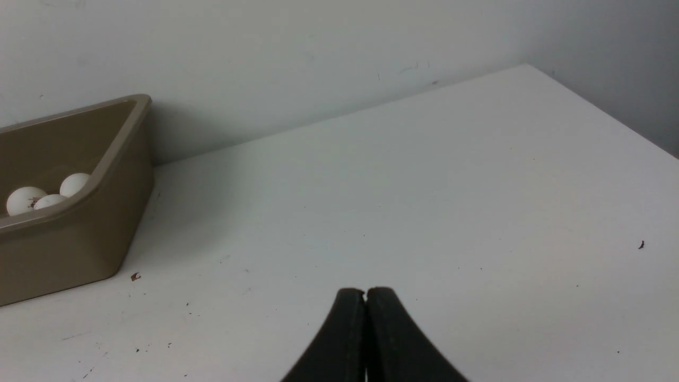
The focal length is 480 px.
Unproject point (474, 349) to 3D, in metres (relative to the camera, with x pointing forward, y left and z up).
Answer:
(0.284, -0.073, -0.088)

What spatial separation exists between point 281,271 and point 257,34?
279 mm

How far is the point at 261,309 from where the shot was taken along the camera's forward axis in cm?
34.7

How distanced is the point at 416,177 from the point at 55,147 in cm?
39.1

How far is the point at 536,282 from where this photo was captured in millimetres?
314

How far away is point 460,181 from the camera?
421mm

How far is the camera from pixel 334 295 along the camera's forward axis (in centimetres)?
34.3

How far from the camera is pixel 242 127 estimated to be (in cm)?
57.4

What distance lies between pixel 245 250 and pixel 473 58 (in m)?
0.36

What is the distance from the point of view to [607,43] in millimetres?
596

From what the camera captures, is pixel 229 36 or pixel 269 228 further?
pixel 229 36

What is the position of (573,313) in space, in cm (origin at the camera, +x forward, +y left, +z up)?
(29.0, -13.4, -6.8)

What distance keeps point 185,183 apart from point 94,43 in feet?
0.55

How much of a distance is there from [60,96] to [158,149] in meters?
0.11

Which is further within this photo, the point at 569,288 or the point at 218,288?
the point at 218,288

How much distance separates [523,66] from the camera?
584 mm

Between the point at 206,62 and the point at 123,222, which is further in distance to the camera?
the point at 206,62

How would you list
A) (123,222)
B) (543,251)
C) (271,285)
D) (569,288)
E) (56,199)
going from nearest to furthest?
(569,288) → (543,251) → (271,285) → (123,222) → (56,199)

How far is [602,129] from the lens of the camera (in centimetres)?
43.9

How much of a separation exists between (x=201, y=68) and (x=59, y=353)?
0.32 m

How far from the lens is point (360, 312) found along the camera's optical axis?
0.330 feet

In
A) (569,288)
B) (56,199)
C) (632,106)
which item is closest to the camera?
(569,288)

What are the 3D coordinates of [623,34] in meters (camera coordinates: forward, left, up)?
(0.592, -0.336, 0.203)
